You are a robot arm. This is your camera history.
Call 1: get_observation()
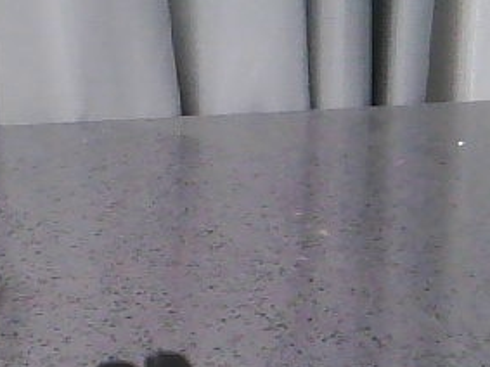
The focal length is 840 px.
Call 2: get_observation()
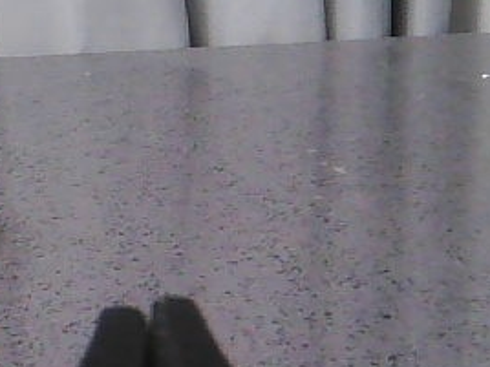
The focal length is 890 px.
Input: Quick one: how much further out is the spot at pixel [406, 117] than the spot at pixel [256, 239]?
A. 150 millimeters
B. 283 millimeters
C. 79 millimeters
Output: A
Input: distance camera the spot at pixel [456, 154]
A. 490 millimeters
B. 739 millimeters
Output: A
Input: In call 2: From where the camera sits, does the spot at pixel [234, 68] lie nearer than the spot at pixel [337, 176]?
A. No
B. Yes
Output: A
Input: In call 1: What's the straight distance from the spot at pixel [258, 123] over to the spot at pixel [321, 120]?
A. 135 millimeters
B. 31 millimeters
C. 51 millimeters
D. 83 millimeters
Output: C
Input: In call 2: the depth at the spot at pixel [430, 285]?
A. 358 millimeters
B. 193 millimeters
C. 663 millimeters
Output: A
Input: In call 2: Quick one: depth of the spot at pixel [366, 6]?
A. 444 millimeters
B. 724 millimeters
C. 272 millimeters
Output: B
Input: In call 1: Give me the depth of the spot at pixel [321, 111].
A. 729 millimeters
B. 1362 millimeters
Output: A
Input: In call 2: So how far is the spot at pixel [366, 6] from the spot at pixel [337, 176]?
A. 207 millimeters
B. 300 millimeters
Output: B
